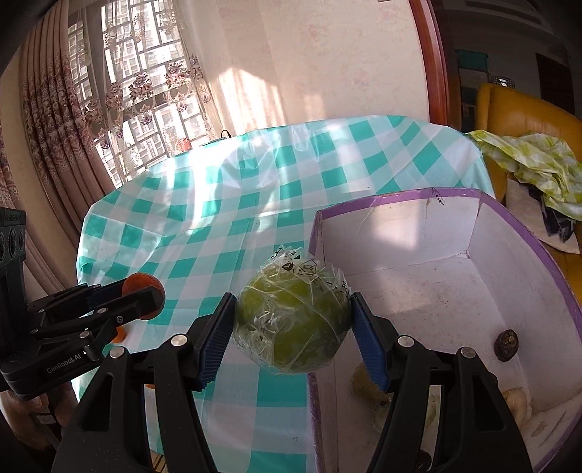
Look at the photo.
est. distance the spot at <326, 275> to the orange at <140, 282> (centimeters)	13.7
the orange at <140, 282> z distance from camera (centimeters)	14.0
nearest to cam (the spot at <326, 275>|the spot at <260, 256>)	spot at <326, 275>
the spot at <412, 152> vs the spot at <151, 257> nearer	spot at <412, 152>
distance from camera to the spot at <221, 58> (centimeters)	80.9
